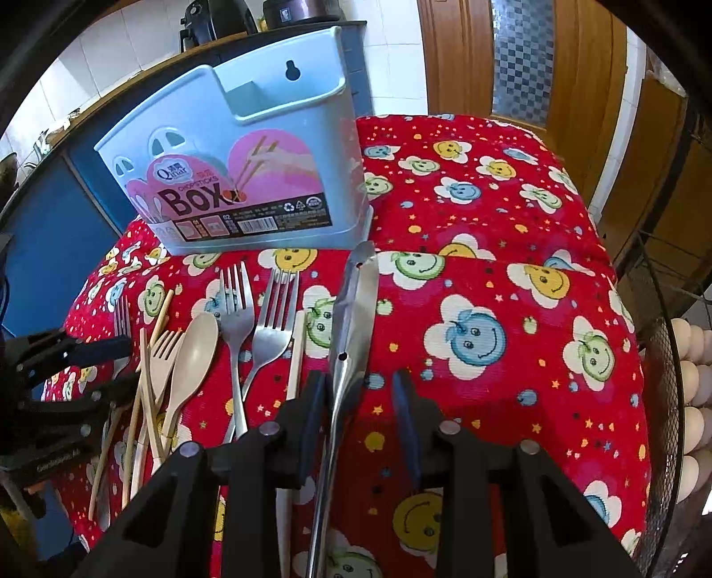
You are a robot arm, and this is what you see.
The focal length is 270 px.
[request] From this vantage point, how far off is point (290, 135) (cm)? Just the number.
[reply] 10.8
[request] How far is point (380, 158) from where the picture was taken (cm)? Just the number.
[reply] 24.3
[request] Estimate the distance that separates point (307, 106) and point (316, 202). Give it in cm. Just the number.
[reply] 5.7
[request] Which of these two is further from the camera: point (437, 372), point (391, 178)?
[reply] point (391, 178)
